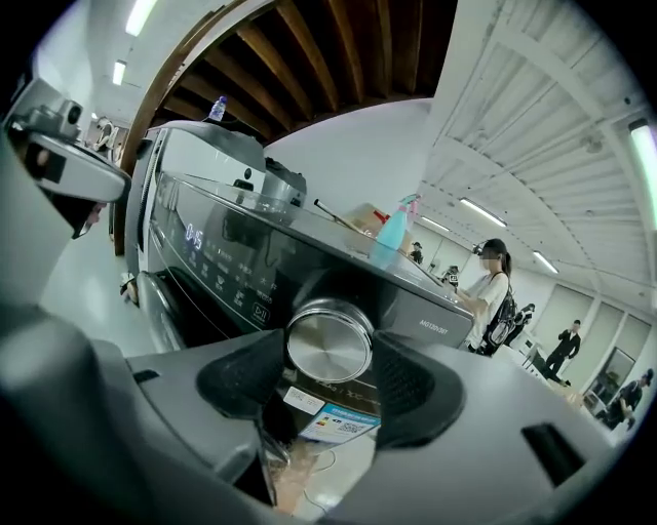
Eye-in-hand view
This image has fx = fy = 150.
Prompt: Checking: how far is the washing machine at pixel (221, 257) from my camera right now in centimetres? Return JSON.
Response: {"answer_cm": 13.0}

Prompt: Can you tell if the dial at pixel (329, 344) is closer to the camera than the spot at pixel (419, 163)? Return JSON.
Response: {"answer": true}

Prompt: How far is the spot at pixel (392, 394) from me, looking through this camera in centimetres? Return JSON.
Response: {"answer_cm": 6.5}

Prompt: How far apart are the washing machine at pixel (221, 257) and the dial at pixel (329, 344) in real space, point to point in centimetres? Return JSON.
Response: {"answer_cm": 12.2}

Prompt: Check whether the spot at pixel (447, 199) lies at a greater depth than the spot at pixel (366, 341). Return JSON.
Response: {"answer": true}

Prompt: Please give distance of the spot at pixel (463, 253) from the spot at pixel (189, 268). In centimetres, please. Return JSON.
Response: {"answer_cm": 881.7}

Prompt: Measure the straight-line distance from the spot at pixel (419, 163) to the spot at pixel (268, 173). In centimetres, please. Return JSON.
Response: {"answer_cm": 172.7}

